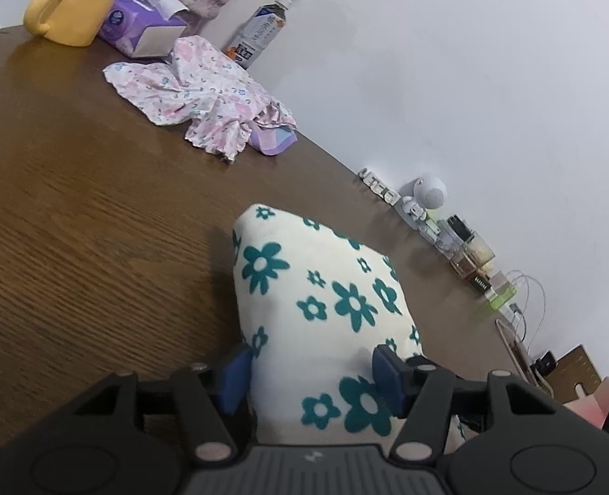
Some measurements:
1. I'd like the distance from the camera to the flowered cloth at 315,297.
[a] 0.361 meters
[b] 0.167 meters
[b] 0.167 meters
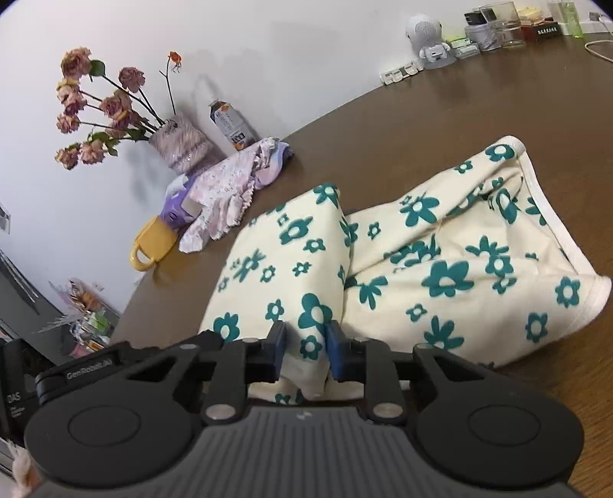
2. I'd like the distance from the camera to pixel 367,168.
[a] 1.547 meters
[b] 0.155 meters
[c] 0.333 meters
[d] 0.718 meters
[c] 0.333 meters
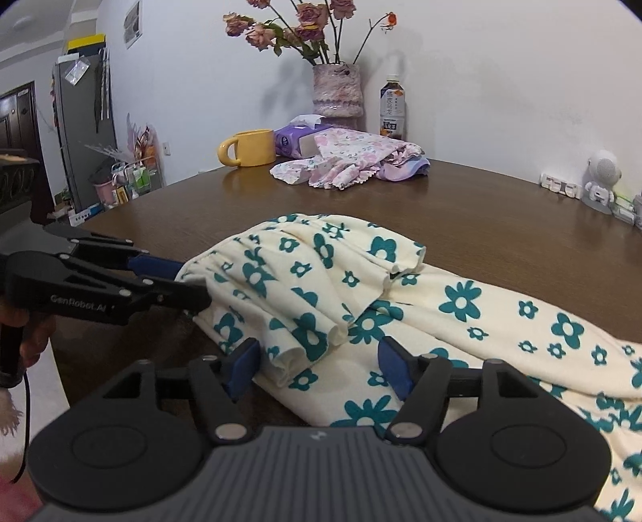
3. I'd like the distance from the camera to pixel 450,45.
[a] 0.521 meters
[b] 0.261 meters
[a] 0.521 meters
